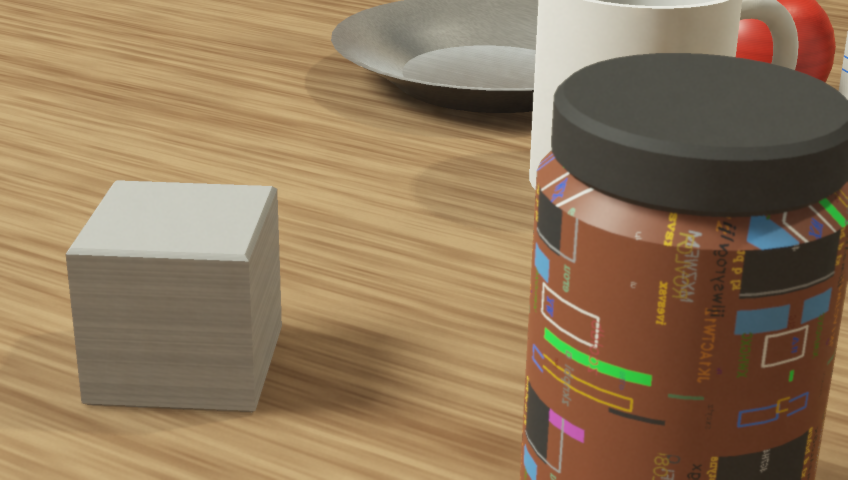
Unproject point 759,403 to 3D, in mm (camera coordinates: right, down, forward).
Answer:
(71, 34, 288)

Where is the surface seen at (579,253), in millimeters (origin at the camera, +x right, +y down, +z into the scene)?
(32, 3, 285)

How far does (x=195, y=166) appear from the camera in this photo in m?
0.56

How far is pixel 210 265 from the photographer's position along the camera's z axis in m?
0.37

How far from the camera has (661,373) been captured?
0.932 ft

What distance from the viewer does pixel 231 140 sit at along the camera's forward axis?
0.59m

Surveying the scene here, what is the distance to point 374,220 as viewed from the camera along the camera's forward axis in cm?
51.6

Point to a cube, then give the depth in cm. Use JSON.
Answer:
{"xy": [177, 296], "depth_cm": 37.7}

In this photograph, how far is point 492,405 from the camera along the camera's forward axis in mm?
399

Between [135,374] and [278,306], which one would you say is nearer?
[135,374]

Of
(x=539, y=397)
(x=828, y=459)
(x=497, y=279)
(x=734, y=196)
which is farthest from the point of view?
(x=497, y=279)

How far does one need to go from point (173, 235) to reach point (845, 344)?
0.21 m

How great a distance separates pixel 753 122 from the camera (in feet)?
0.91

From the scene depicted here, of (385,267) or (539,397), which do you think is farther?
(385,267)

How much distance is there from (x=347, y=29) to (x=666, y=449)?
16.43 inches

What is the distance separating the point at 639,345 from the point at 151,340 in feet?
0.52

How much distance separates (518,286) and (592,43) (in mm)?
96

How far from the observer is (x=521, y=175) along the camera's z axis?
0.56 m

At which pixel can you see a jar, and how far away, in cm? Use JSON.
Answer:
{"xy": [686, 272], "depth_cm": 27.3}
